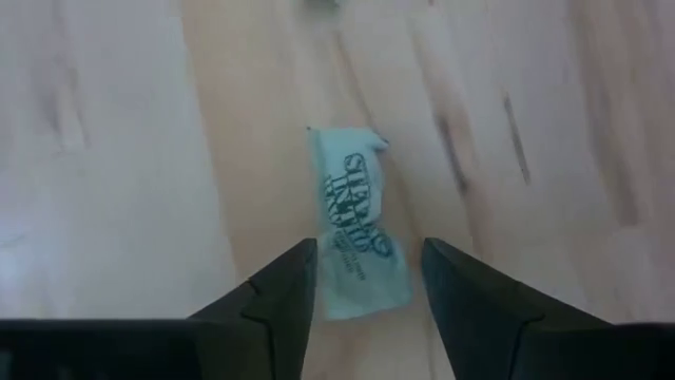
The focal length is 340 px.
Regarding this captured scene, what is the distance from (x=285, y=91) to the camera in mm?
116

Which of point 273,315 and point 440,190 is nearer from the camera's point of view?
point 273,315

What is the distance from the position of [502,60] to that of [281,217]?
89 millimetres

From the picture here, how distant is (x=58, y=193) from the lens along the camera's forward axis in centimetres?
12.3

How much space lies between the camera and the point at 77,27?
123 millimetres

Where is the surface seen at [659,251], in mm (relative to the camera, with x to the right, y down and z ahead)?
(100, 18, 106)

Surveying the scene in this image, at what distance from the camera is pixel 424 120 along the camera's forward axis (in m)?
0.112

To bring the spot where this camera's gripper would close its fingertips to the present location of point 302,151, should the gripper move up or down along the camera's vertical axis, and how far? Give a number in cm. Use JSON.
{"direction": "up", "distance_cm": 3.2}

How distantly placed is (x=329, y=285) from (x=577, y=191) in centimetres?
8.4

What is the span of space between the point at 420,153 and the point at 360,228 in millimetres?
33

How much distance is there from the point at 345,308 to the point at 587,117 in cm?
9.7

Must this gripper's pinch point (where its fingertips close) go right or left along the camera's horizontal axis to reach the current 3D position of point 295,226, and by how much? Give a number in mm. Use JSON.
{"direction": "left", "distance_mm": 25}

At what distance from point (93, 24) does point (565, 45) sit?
16.3 centimetres

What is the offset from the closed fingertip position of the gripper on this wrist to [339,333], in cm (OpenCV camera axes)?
(-1.0, 2.8, 0.4)

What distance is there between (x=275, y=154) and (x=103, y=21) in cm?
8.0

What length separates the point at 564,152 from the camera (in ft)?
0.356

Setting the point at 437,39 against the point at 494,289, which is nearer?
the point at 494,289

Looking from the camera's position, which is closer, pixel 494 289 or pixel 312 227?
pixel 494 289

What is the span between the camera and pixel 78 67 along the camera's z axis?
0.403ft

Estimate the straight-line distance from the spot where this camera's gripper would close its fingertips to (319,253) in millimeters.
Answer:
17

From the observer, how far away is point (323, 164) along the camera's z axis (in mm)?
108

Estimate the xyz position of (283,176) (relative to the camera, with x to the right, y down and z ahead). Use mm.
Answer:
(-19, -5, 116)

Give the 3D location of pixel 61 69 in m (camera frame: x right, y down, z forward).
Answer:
(-0.101, -0.045, 0.123)

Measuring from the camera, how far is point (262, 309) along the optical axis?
0.062 m

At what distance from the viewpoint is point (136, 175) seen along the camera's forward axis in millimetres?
120
